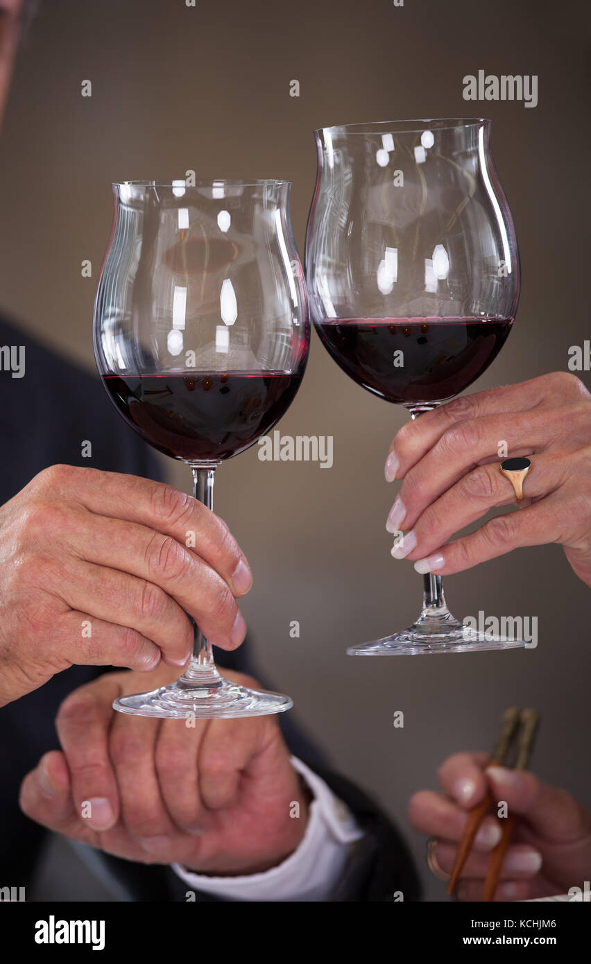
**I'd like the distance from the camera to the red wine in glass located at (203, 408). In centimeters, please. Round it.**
Depth: 63 centimeters.

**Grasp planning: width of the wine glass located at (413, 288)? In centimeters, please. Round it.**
Probably around 9 centimeters.

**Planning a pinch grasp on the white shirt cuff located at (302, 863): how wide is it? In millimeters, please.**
About 80 millimeters, judging by the image.

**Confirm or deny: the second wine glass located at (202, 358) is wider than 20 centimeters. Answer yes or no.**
no

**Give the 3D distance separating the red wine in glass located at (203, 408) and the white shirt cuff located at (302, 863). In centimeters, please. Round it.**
Close to 29 centimeters.

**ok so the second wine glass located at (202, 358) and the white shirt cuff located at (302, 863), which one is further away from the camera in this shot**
The white shirt cuff is more distant.

